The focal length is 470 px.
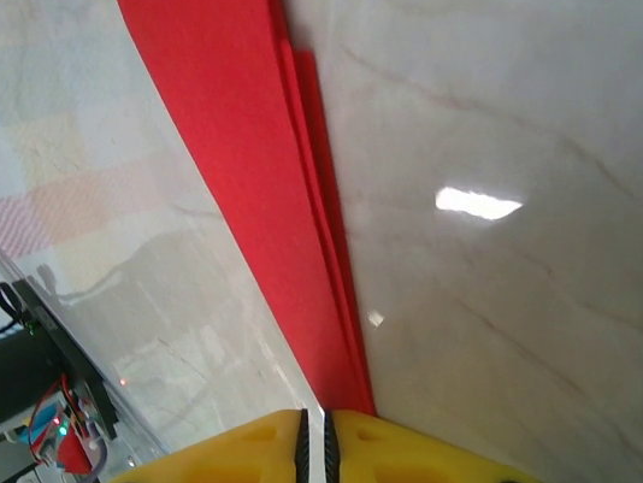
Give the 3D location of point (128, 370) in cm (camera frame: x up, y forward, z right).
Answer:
(-6.7, 24.0, -10.0)

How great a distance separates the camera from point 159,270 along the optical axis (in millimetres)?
140

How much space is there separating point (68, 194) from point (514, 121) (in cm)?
18.2

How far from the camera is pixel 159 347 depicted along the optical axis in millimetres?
175

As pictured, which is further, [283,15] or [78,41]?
[78,41]

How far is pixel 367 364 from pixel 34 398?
0.384m

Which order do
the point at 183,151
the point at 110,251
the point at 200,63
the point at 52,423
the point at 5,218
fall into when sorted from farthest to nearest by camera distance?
the point at 52,423 → the point at 5,218 → the point at 110,251 → the point at 183,151 → the point at 200,63

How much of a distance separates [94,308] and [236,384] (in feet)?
0.467

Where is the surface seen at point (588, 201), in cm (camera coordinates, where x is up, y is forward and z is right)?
(0.4, 4.4, 2.5)

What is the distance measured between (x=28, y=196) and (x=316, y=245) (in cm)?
23.8

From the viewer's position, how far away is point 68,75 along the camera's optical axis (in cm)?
13.1

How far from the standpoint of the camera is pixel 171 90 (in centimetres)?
8.9

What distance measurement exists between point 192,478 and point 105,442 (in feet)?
1.313

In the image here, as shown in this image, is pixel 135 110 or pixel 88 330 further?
pixel 88 330

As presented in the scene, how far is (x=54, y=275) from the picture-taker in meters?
0.293

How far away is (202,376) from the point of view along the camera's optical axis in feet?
0.496

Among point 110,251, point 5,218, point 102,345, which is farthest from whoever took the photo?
point 5,218

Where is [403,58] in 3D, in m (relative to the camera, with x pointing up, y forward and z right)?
(0.020, 0.052, 0.009)

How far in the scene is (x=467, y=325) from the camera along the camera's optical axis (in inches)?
2.39

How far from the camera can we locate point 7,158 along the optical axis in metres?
0.249

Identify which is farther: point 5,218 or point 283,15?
point 5,218

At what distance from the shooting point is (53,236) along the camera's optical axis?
0.244m

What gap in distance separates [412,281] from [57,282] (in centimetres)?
29.5
